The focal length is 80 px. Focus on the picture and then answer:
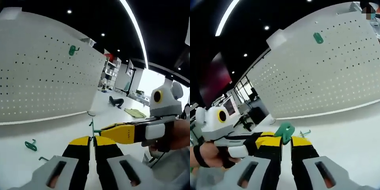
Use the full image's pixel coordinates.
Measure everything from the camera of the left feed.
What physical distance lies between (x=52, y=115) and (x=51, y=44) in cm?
29.9

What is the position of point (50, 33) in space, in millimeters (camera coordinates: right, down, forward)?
(-151, -215, 199)

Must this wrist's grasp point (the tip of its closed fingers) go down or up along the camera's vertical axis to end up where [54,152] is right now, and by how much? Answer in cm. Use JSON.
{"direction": "down", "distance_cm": 12.1}

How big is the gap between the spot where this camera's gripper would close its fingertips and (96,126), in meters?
0.305

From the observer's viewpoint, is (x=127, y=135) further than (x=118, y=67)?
No

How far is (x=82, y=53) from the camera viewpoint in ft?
1.128

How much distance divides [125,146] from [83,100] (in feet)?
1.082

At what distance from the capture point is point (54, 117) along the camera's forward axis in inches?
14.42

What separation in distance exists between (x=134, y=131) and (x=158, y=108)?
0.088 metres

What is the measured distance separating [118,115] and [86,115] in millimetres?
297

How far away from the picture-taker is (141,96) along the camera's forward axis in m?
3.245

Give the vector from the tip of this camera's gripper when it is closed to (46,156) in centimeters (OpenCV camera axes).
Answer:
(-12.8, 12.4, 3.6)

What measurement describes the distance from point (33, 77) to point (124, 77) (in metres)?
5.287

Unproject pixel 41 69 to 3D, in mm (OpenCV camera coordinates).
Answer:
(-184, -92, 239)

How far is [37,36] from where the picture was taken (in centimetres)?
17.3

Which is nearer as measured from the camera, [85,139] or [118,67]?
[85,139]

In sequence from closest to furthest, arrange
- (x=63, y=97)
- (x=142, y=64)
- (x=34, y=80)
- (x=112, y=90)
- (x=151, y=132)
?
1. (x=151, y=132)
2. (x=34, y=80)
3. (x=63, y=97)
4. (x=112, y=90)
5. (x=142, y=64)

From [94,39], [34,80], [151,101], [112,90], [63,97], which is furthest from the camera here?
[94,39]

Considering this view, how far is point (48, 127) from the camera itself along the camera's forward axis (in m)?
0.282

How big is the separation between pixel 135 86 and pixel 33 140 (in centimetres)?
557.3

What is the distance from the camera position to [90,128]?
0.383 meters

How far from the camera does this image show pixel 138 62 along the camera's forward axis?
15.401 ft

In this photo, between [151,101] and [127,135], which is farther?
[151,101]

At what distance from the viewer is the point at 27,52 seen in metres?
0.173

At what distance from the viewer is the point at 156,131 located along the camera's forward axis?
0.084 m

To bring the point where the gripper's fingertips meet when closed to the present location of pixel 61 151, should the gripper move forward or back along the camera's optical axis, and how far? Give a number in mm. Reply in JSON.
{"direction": "forward", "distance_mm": 79}

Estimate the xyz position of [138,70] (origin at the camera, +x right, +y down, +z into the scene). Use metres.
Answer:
(2.947, -1.608, 4.919)
